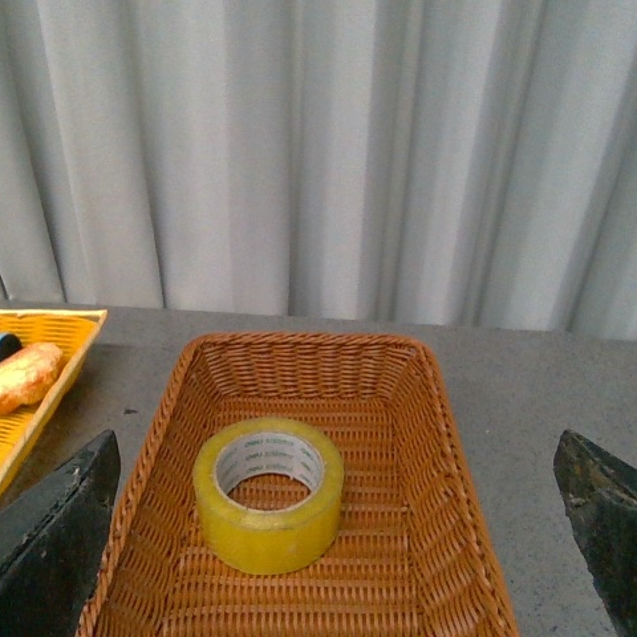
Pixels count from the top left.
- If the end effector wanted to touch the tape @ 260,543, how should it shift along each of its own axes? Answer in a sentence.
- It's 2.3 cm to the left, 22.8 cm down and 15.2 cm forward in the gripper's frame.
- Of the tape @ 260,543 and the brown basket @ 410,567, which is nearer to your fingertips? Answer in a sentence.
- The tape is nearer.
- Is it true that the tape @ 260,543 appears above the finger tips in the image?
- No.
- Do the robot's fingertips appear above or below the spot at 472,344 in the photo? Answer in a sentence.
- The robot's fingertips appear below the spot at 472,344 in the photo.
